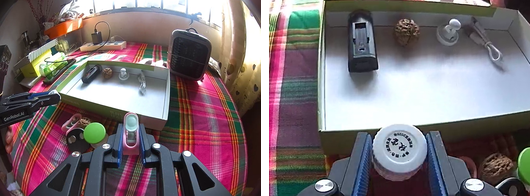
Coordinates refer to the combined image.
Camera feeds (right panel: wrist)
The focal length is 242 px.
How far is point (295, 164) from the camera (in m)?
0.152
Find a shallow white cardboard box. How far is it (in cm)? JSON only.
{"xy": [335, 140], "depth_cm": 14.5}
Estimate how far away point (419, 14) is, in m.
0.259
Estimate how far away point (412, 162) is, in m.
0.107
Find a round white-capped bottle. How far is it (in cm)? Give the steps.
Location: (400, 150)
Edge pixels: (399, 123), (399, 180)
Size in the image = 180 - 123 = 57 px
Actual size ~ 2.8 cm
Distance = focal length * actual size / size in the image = 242 * 2.8 / 57 = 11.9 cm
